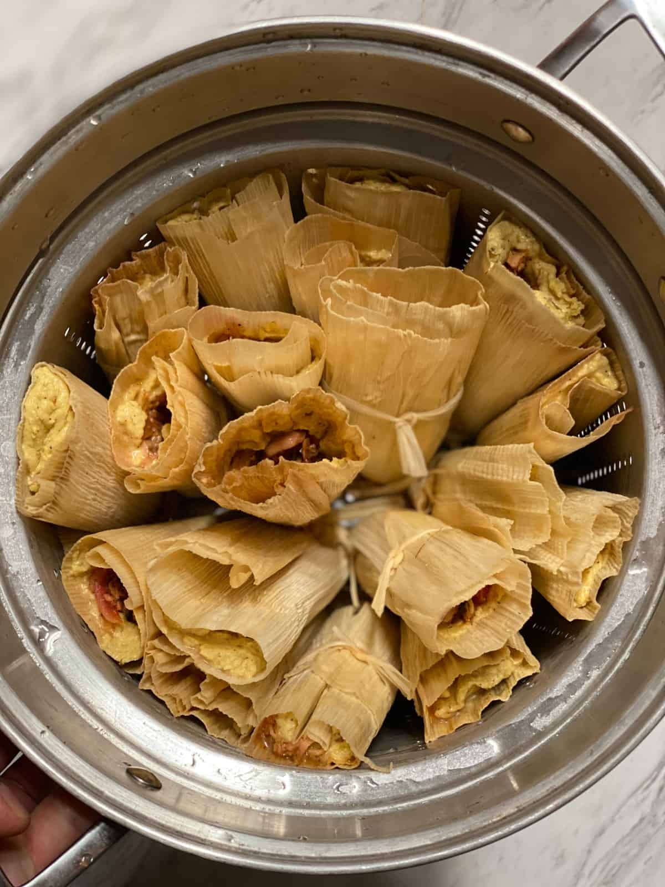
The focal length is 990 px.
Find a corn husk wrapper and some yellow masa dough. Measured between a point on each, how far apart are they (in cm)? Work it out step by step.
Corn husk wrapper: at (517, 342), depth ≈ 43.3 cm
Yellow masa dough: at (44, 421), depth ≈ 41.9 cm
Difference in the image plane ≈ 20.6 cm
Depth difference = 43.3 − 41.9 = 1.4 cm
Distance = √(difference in the image plane² + depth difference²) = √(20.6² + 1.4²) = 20.6 cm
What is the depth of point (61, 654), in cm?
41.7
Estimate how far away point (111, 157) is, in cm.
41.6
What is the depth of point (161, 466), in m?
0.406
